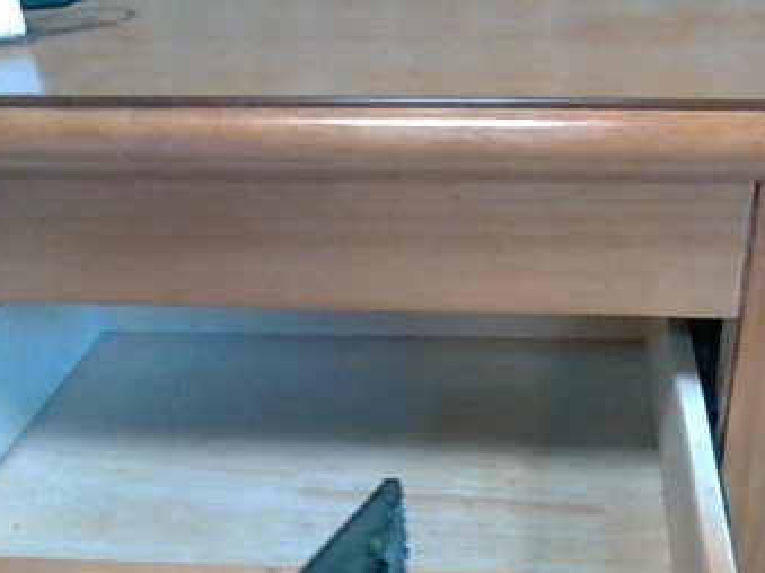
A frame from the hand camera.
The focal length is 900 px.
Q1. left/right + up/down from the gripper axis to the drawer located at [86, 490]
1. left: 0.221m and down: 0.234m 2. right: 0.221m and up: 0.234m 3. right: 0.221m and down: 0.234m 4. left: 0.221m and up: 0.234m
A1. 1. left: 0.221m and down: 0.234m

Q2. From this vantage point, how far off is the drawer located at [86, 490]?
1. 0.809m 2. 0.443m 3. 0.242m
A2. 2. 0.443m

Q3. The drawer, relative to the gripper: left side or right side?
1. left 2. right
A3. 1. left

